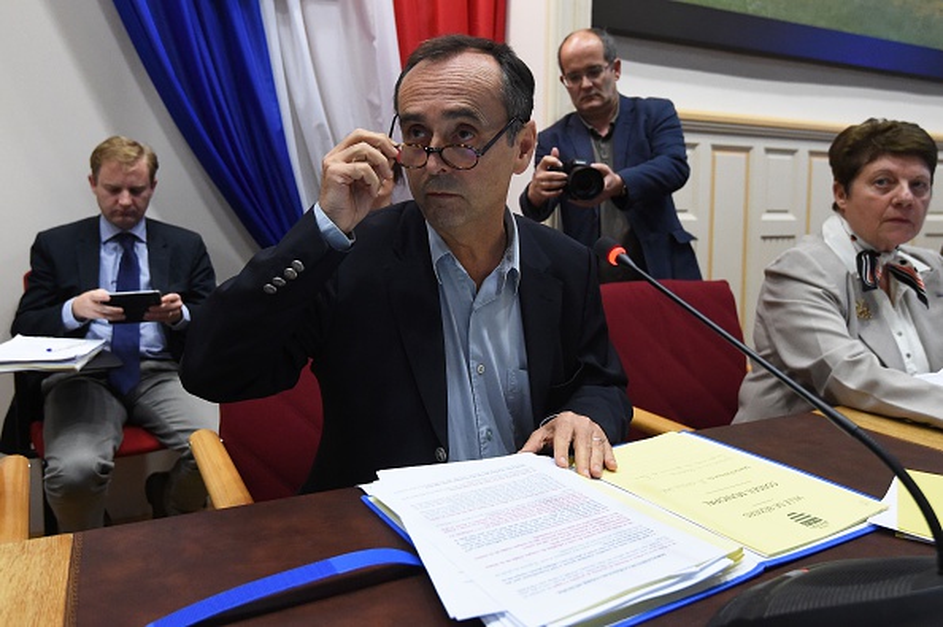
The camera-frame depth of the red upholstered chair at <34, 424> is 2.4 m.
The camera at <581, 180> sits 2.3 m from the camera.
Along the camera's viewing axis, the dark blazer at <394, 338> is 1.5 m out.
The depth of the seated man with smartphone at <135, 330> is 2.5 m.
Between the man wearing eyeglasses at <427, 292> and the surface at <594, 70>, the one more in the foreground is the man wearing eyeglasses at <427, 292>.
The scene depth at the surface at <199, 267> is 2.7 m.
